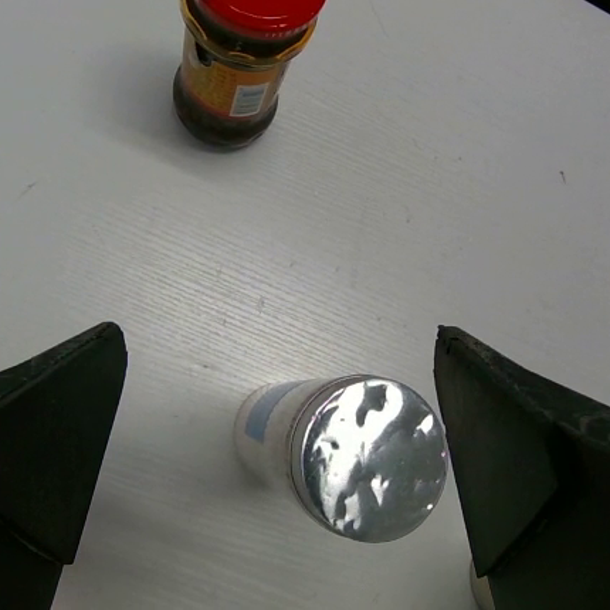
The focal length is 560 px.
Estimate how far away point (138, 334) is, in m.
0.328
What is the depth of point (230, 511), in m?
0.321
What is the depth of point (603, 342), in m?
0.409
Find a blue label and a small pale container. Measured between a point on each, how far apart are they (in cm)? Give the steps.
Blue label: at (256, 426), depth ≈ 26.8 cm
Small pale container: at (353, 446), depth ≈ 19.4 cm
Difference in the image plane ≈ 4.2 cm
Depth difference = 26.8 - 19.4 = 7.4 cm
Total distance = √(difference in the image plane² + depth difference²) = √(4.2² + 7.4²) = 8.5 cm
